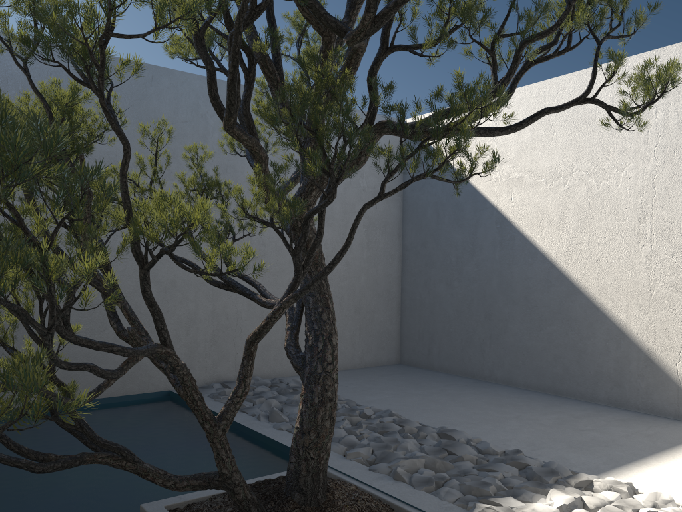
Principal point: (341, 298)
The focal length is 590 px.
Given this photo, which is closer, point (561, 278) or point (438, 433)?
point (438, 433)

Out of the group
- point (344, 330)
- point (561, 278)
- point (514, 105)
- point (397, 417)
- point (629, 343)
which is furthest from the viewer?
point (344, 330)

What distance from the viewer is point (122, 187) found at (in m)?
1.50

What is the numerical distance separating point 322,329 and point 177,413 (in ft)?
8.22

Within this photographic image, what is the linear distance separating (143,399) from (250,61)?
142 inches

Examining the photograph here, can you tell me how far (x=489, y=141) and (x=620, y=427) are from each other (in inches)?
115

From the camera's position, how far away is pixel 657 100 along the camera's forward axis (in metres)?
2.03

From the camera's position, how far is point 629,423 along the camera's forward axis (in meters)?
4.24

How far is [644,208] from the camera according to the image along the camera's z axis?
4.51 metres

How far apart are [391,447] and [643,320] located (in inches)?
94.7

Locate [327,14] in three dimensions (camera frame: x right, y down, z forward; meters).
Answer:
(-0.04, -0.82, 1.71)

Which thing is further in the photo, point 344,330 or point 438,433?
point 344,330

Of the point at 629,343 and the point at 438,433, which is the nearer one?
the point at 438,433

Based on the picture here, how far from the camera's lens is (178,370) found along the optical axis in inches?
74.6

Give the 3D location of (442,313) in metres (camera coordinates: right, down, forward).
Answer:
(1.07, 0.16, 6.20)

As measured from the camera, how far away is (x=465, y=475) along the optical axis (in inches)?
121

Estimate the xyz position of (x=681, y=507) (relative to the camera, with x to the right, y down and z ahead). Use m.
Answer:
(1.54, 0.95, 2.67)

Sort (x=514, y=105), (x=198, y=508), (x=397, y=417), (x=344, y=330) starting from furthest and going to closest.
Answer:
(x=344, y=330) → (x=514, y=105) → (x=397, y=417) → (x=198, y=508)

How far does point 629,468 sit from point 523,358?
218cm

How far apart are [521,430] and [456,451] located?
2.60 ft

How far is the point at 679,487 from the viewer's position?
9.80ft

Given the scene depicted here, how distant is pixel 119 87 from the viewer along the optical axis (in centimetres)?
476

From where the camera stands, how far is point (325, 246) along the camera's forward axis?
605cm
